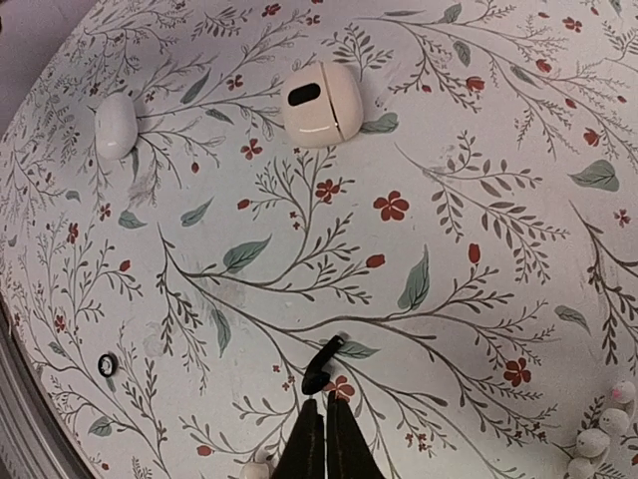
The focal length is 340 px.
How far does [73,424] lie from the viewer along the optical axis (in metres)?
0.194

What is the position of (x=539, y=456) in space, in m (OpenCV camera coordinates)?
(0.108, 0.108, 0.119)

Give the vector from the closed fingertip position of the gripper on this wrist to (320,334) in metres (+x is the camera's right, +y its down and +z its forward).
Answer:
(-0.001, -0.004, 0.071)

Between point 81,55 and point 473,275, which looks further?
point 81,55

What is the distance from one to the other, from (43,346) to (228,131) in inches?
9.77

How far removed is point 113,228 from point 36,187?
169 mm

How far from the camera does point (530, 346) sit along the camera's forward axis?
5.33 inches

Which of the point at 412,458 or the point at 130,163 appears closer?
the point at 412,458

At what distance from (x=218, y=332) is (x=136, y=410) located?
0.089 meters

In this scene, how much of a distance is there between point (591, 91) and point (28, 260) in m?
0.485

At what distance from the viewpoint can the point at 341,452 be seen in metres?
0.065

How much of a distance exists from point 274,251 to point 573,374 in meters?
0.169

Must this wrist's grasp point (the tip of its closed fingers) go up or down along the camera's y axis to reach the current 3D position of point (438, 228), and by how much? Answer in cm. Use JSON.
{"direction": "up", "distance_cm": 5.7}

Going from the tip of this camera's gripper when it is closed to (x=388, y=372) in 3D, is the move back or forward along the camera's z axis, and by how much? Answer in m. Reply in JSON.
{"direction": "forward", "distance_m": 0.058}

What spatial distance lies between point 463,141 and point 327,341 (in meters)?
0.127

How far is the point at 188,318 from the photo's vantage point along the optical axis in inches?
7.33

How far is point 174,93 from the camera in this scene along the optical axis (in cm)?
23.8

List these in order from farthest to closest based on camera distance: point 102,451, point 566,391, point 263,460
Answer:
point 102,451, point 263,460, point 566,391

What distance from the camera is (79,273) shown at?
223 millimetres

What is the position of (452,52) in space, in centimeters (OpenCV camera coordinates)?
(8.3, -11.7, 18.3)

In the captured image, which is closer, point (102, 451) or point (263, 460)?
point (263, 460)

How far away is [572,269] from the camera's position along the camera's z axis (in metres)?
0.137

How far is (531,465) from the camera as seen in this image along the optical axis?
0.119m

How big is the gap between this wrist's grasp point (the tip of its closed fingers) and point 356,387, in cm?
6.5

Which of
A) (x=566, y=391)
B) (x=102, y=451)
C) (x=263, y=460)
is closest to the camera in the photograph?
(x=566, y=391)

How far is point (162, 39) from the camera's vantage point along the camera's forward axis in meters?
0.268

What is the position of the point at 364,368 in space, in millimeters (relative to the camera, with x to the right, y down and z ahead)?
(21, 63, 155)
